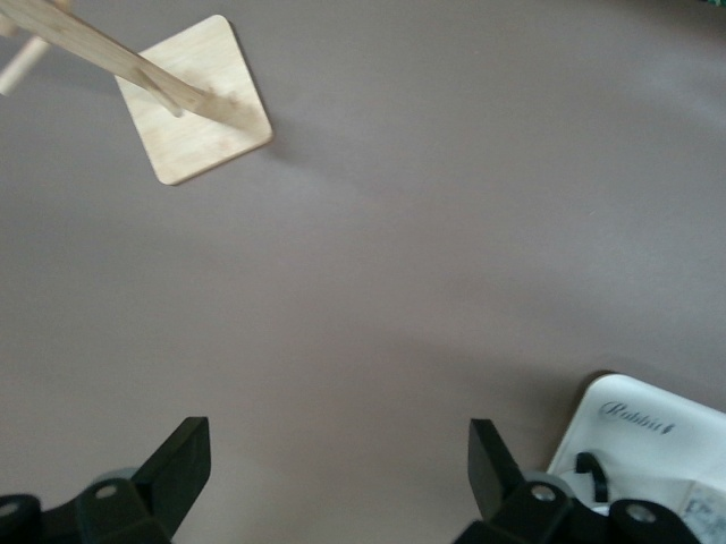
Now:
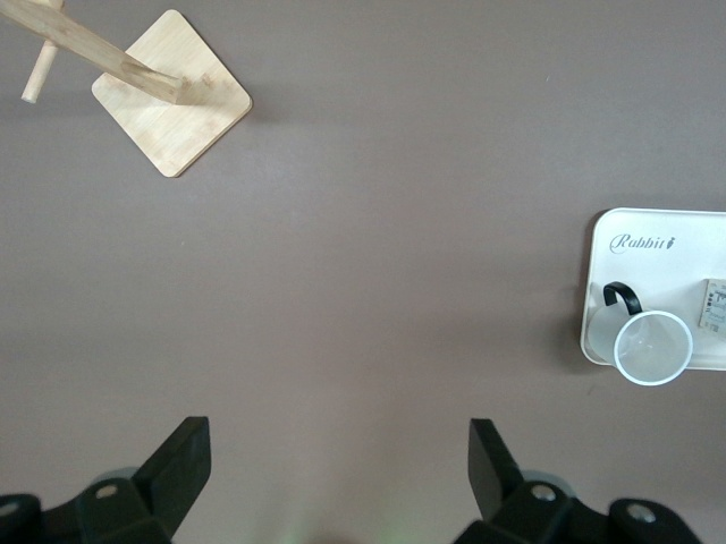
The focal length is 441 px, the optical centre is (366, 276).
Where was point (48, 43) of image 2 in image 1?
[38, 38]
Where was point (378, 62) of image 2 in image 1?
[416, 137]
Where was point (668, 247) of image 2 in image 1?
[663, 432]
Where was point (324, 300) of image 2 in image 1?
[282, 361]
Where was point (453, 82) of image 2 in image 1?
[489, 183]
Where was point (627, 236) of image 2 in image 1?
[623, 406]
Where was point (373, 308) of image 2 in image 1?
[330, 387]
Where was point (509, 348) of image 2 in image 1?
[458, 476]
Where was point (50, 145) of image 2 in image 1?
[57, 111]
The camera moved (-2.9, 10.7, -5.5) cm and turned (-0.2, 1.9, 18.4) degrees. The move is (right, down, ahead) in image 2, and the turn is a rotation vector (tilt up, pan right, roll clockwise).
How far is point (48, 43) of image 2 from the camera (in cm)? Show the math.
Same point in image 1: (38, 38)
Lens distortion: small
Without the rotation = (38, 38) rotated by (0.2, -1.9, -18.4) degrees = (-47, 151)
Parallax in y = 151 − 43 = 108 px
Pixels from centre = 151 − 276 = -125 px
Depth = (focal length × move down − pixels from centre × move ahead) / parallax = (441 × 10.7 − (-125) × (-5.5)) / 108 = (4718.7 − 687.5) / 108 = 4031.2 / 108 = 37.3 cm
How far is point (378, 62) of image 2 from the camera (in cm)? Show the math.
Same point in image 1: (416, 137)
Lens distortion: small
Without the rotation = (416, 137) rotated by (0.2, -1.9, -18.4) degrees = (355, 129)
Parallax in y = 129 − 62 = 67 px
Pixels from centre = 129 − 276 = -147 px
Depth = (focal length × move down − pixels from centre × move ahead) / parallax = (441 × 10.7 − (-147) × (-5.5)) / 67 = (4718.7 − 808.5) / 67 = 3910.2 / 67 = 58.4 cm
